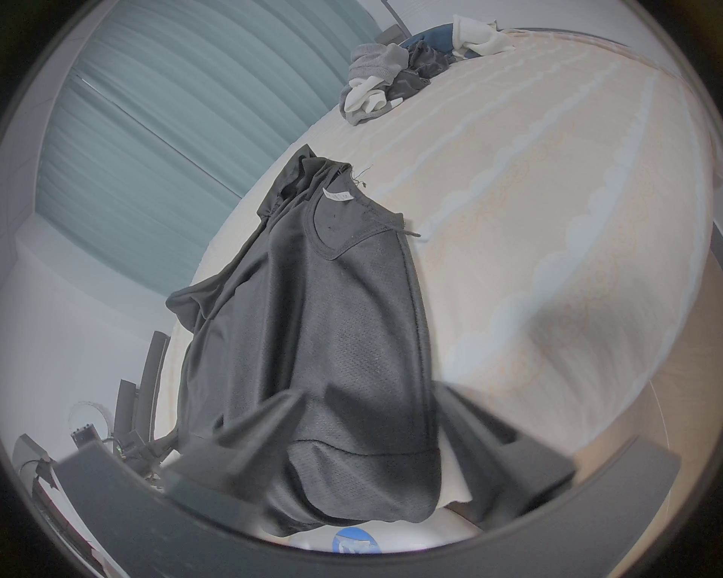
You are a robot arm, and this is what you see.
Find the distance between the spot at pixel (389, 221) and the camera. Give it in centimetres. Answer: Depth: 13.8 centimeters.
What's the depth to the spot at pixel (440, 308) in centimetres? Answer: It's roughly 9.7 centimeters from the lens.
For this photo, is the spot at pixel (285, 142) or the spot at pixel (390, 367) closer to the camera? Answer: That's the spot at pixel (390, 367).
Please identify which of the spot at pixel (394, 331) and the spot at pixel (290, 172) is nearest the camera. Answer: That would be the spot at pixel (394, 331).
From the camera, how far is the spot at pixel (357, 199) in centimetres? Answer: 18.4 centimeters or so.
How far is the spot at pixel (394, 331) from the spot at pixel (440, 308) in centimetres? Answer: The distance is about 2.7 centimeters.
